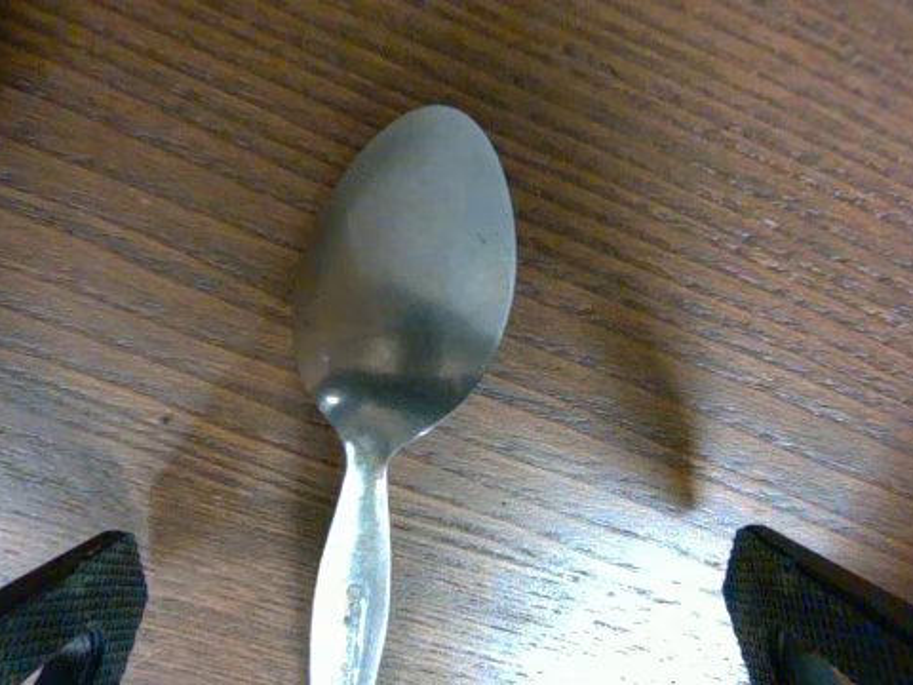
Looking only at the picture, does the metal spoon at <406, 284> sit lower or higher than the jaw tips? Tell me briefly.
The metal spoon at <406, 284> is higher in the picture.
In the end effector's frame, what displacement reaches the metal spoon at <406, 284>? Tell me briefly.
The fingertips need to go 0.3 cm to the left, 4.5 cm up and 0.3 cm forward.
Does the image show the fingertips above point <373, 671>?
Yes.
